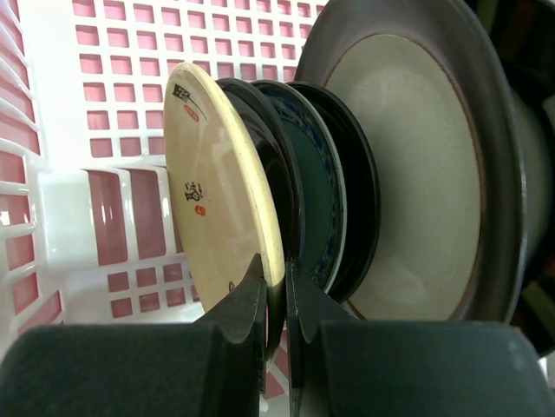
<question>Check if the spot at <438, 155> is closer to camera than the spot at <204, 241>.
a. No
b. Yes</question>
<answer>b</answer>
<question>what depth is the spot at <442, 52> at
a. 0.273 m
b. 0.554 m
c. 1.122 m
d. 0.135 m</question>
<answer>d</answer>
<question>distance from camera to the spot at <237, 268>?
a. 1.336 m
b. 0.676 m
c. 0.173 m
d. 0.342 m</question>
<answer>c</answer>
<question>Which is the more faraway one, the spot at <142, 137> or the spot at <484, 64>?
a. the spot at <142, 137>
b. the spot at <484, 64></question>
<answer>a</answer>
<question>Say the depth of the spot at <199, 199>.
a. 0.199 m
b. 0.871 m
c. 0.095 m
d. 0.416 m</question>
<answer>a</answer>
